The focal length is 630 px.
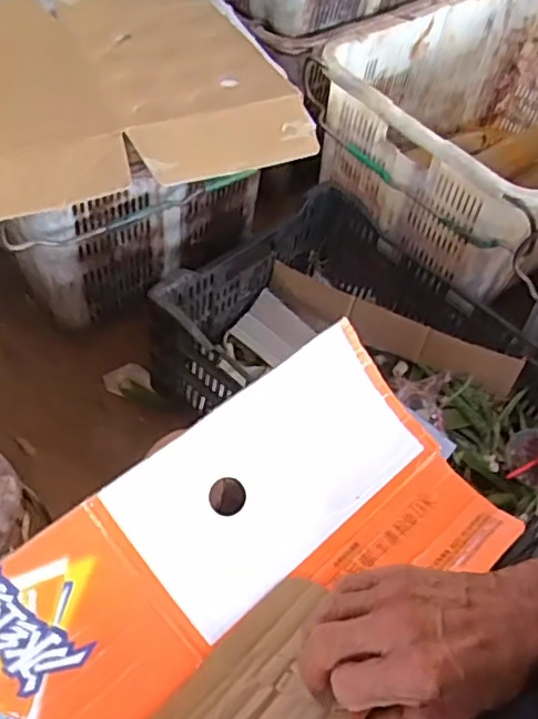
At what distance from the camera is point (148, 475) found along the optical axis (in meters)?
0.419

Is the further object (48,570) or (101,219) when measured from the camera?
(101,219)

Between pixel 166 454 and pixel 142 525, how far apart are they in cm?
4.8

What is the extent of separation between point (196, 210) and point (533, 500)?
0.689 m

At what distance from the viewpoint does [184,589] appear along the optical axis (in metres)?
0.412

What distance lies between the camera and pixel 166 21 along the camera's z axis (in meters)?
0.941

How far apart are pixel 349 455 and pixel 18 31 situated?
766mm

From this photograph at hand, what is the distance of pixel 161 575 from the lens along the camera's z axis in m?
0.411

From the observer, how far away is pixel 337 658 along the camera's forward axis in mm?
349

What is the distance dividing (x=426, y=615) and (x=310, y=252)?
34.31 inches

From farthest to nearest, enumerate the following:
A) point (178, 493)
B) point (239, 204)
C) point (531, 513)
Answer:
point (239, 204) > point (531, 513) > point (178, 493)

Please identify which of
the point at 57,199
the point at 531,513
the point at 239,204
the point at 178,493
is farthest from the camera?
the point at 239,204

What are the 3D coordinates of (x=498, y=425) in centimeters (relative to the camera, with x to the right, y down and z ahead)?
(34.2, 9.9, 92.4)

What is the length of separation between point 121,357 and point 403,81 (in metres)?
0.828

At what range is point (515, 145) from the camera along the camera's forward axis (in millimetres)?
1307

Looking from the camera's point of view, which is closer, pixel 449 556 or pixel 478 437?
pixel 449 556

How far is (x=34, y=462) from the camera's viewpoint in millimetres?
953

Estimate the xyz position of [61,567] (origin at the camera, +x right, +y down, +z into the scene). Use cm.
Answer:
(-12.6, 12.7, 39.1)

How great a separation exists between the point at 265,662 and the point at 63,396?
74.1 centimetres

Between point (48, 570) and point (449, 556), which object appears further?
point (449, 556)

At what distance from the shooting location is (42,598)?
0.382m

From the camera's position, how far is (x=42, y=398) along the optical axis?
1038mm

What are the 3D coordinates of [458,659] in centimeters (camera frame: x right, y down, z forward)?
(10.1, 15.9, 32.7)
